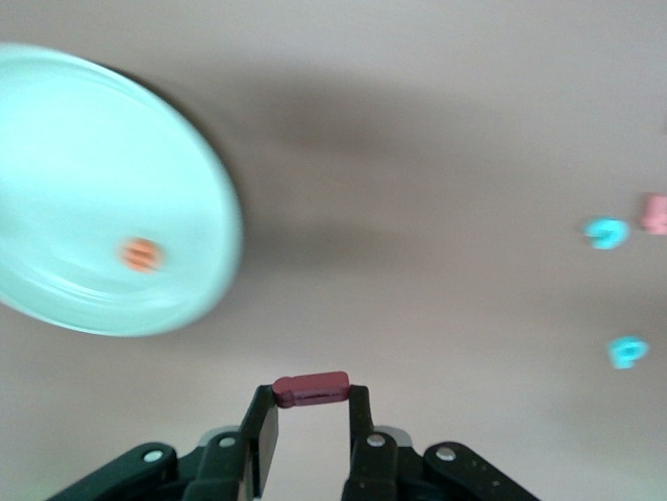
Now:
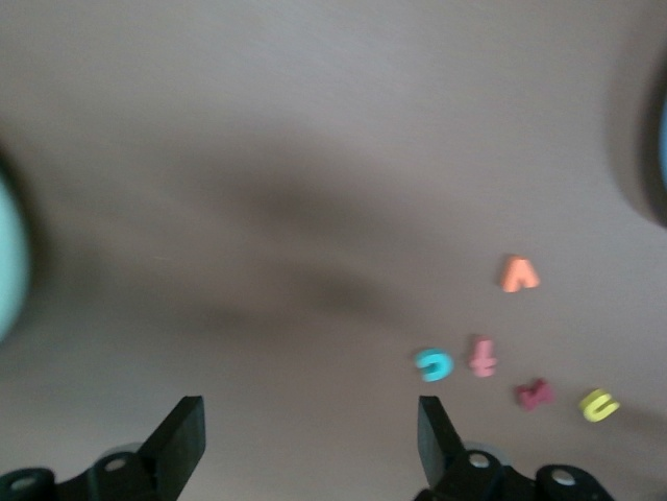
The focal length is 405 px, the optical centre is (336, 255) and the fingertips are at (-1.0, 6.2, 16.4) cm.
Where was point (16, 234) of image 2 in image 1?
[223, 183]
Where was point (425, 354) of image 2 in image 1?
[594, 222]
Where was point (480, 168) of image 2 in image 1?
out of view
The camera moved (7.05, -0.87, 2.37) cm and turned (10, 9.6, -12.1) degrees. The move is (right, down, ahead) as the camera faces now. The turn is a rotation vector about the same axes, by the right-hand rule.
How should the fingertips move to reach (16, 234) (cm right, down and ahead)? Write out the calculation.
In image 1: (223, 183)
Lens distortion: small
Corrected for the turn = (223, 183) rotated by (-10, -9.6, 12.1) degrees = (161, 222)
Shift in x = 161 - 16 = 145 px
Pixels from centre = 161 - 336 = -175 px
Depth = (focal length * move right - pixels from centre * move ahead) / shift = (405 * 7.05 - (-175) * 2.37) / 145 = (2855.25 - (-414.75)) / 145 = 3270 / 145 = 22.6 cm
Right of the camera ≈ -18.1 cm
Down from the camera ≈ -1.2 cm
From the fingertips = (right, down, depth) - fingertips = (-18.1, -1.2, 22.6) - (-1.0, 6.2, 16.4) = (-17.1, -7.4, 6.2) cm
If I closed now, would that point be between the fingertips? no
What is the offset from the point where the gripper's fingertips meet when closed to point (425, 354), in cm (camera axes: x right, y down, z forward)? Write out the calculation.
In image 1: (594, 222)
Lens distortion: small
Corrected for the turn = (594, 222) rotated by (-10, -9.6, 12.1) degrees = (504, 336)
Shift in x = 504 - 425 = 79 px
Pixels from centre = 504 - 336 = 168 px
Depth = (focal length * move right - pixels from centre * move ahead) / shift = (405 * 7.05 - 168 * 2.37) / 79 = (2855.25 - 398.16) / 79 = 2457.09 / 79 = 31.1 cm
Right of the camera = (x - centre x) * depth / focal length = (425 - 336) * 31.1 / 405 = 6.8 cm
Down from the camera = (y - centre y) * depth / focal length = (354 - 255) * 31.1 / 405 = 7.6 cm
From the fingertips = (right, down, depth) - fingertips = (6.8, 7.6, 31.1) - (-1.0, 6.2, 16.4) = (7.8, 1.4, 14.7) cm
If I closed now, would that point be between the fingertips? no
